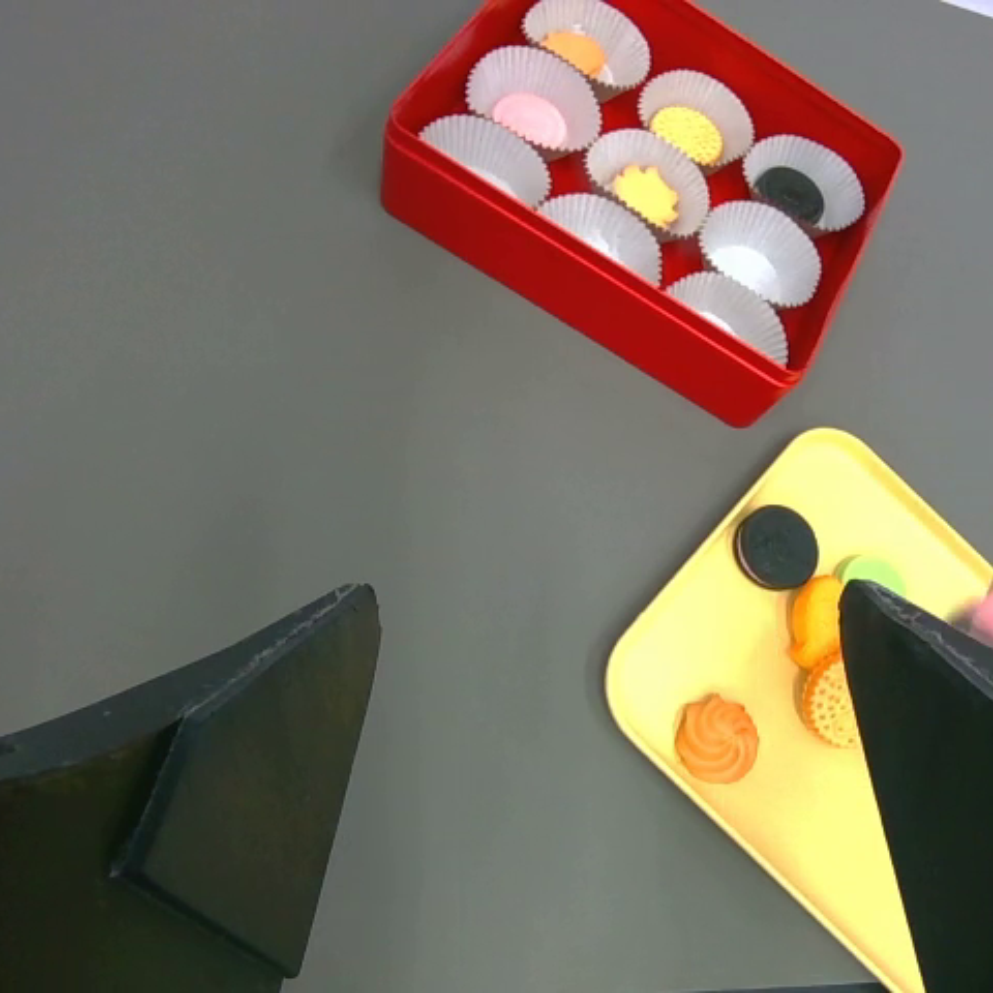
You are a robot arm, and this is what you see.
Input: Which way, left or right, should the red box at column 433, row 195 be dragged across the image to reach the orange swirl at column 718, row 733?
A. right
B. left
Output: A. right
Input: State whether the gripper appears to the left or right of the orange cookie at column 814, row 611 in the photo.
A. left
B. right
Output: A. left
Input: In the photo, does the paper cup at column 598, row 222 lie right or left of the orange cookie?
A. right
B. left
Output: B. left
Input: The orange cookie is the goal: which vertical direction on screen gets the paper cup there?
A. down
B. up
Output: A. down
